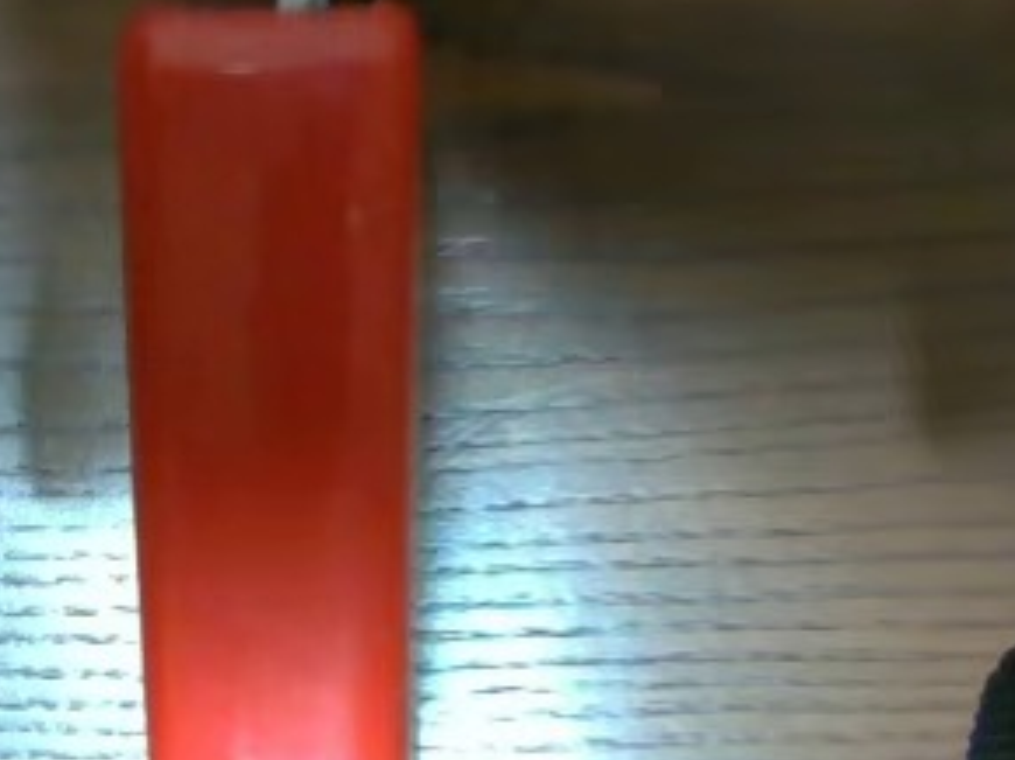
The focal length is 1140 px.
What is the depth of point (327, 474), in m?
0.09
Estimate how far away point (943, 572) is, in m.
0.12
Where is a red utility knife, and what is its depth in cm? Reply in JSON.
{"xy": [271, 134], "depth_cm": 8.0}
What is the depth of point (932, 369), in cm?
11.6
